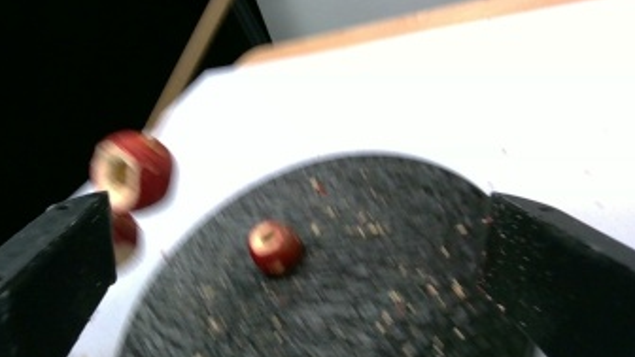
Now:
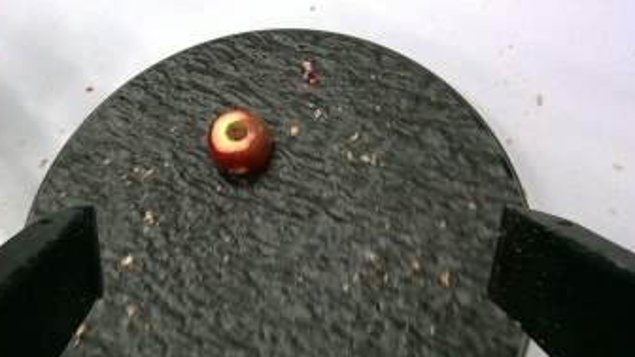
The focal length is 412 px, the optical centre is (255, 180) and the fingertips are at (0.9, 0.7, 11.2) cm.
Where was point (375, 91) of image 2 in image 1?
[368, 183]
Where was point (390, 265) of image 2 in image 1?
[409, 294]
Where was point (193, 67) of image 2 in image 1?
[233, 211]
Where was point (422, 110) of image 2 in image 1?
[405, 181]
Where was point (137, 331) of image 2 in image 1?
out of view
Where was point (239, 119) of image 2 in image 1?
[267, 226]
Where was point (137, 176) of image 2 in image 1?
[201, 296]
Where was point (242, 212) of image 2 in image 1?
[286, 299]
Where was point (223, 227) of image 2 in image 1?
[273, 314]
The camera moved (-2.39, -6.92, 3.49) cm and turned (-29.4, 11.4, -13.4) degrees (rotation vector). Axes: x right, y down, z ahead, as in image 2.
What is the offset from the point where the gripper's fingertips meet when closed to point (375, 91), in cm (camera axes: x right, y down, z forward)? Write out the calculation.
Match in image 1: (368, 183)
Lens distortion: small
Corrected for the turn = (368, 183) rotated by (29.4, -11.4, 13.4) degrees = (313, -22)
Shift in y = -22 - 91 = -113 px
Pixels from centre = -22 - 180 = -202 px
Depth = (focal length * move down - pixels from centre * move ahead) / shift = (412 * (-6.92) - (-202) * 3.49) / (-113) = (-2851.04 - (-704.98)) / (-113) = -2146.06 / (-113) = 19.0 cm
Right of the camera = (x - centre x) * depth / focal length = (375 - 255) * 19.0 / 412 = 5.5 cm
Down from the camera = (y - centre y) * depth / focal length = (91 - 180) * 19.0 / 412 = -4.1 cm
Offset = (right, down, depth) - fingertips = (5.5, -4.1, 19.0) - (0.9, 0.7, 11.2) = (4.6, -4.8, 7.8) cm
Would closing now pinch that exact spot? no
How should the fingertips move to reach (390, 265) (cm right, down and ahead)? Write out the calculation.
Match in image 1: (409, 294)
Lens distortion: small
Corrected for the turn = (409, 294) rotated by (29.4, -11.4, 13.4) degrees = (314, 100)
Shift in y = 100 - 265 = -165 px
Pixels from centre = 100 - 180 = -80 px
Depth = (focal length * move down - pixels from centre * move ahead) / shift = (412 * (-6.92) - (-80) * 3.49) / (-165) = (-2851.04 - (-279.2)) / (-165) = -2571.84 / (-165) = 15.6 cm
Right of the camera = (x - centre x) * depth / focal length = (390 - 255) * 15.6 / 412 = 5.1 cm
Down from the camera = (y - centre y) * depth / focal length = (265 - 180) * 15.6 / 412 = 3.2 cm
Offset = (right, down, depth) - fingertips = (5.1, 3.2, 15.6) - (0.9, 0.7, 11.2) = (4.2, 2.5, 4.4) cm
Would closing now pinch that exact spot? no
